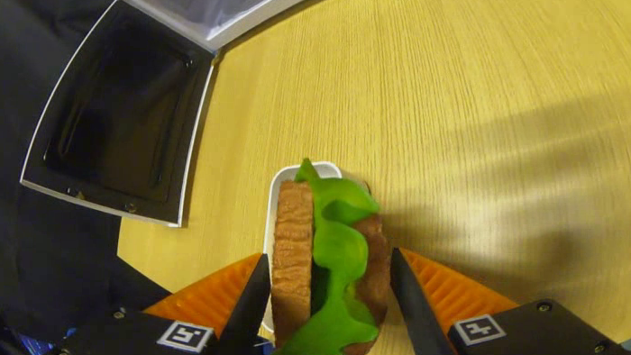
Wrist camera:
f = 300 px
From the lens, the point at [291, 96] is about 0.327 m away.
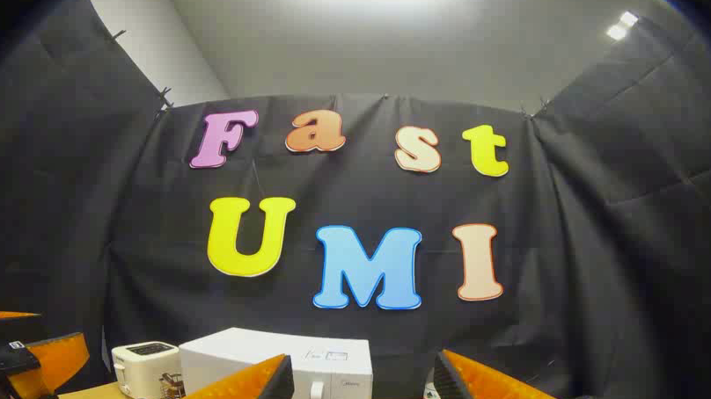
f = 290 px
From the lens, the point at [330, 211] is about 0.952 m away.
